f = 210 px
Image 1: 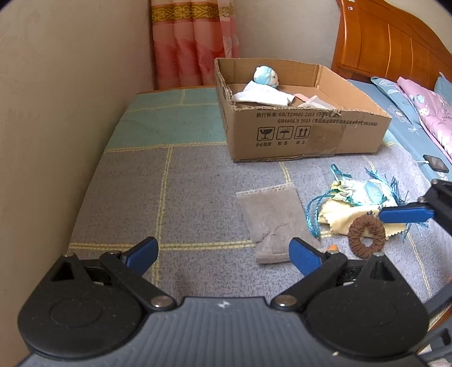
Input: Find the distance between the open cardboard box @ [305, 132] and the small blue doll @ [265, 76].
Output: 20 centimetres
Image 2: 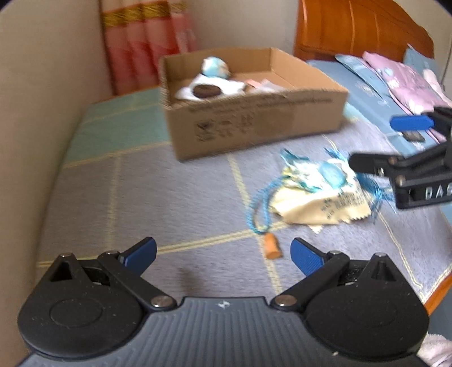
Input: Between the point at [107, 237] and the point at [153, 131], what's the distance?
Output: 18 centimetres
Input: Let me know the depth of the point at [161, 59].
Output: 33 centimetres
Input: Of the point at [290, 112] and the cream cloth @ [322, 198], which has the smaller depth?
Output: The cream cloth @ [322, 198]
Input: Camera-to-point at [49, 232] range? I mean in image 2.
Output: 19 centimetres
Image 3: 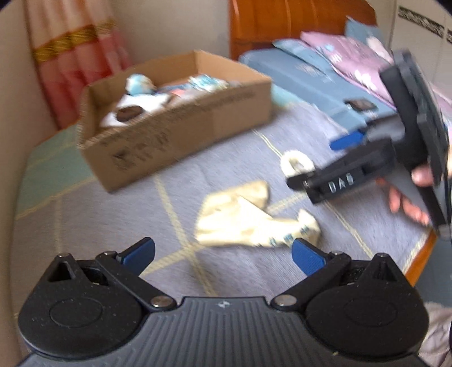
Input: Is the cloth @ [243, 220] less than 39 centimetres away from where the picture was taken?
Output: Yes
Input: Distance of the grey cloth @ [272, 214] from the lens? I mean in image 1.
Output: 20 centimetres
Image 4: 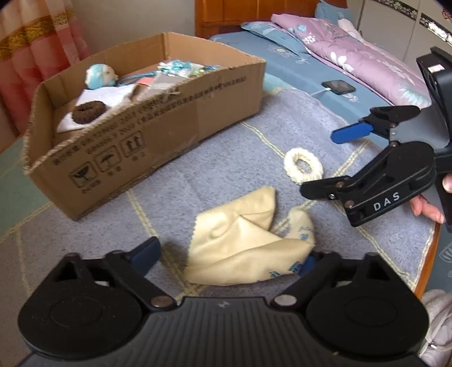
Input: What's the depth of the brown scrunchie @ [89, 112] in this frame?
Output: 20 centimetres
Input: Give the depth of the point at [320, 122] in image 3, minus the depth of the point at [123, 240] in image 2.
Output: 12 centimetres
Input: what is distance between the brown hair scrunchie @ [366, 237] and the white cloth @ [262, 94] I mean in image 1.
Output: 28 centimetres
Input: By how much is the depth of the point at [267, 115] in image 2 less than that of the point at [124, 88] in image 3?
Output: 12 centimetres
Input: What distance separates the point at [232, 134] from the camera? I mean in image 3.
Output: 28 centimetres
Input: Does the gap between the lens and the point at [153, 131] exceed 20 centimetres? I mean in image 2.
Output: Yes
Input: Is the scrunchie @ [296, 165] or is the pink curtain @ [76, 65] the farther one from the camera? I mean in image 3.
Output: The pink curtain
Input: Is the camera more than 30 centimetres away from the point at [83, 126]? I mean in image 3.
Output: No
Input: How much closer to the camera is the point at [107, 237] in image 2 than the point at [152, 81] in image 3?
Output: 19 centimetres
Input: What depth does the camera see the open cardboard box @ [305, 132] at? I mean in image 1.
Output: 24 centimetres
